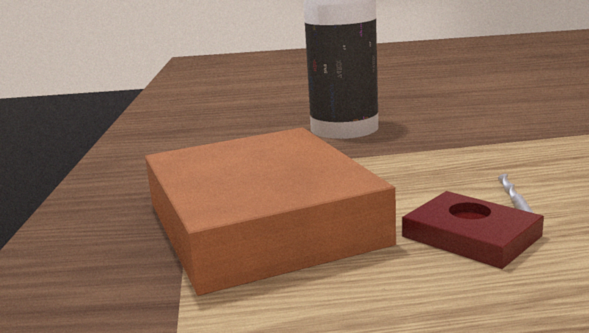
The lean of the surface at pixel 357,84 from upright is 0°.
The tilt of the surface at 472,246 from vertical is 0°.
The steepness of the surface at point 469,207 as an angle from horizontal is 90°.
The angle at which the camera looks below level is 20°.
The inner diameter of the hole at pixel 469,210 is 1.0 inches.
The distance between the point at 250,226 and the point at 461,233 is 4.6 inches.
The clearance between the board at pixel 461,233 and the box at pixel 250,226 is 0.3 inches.
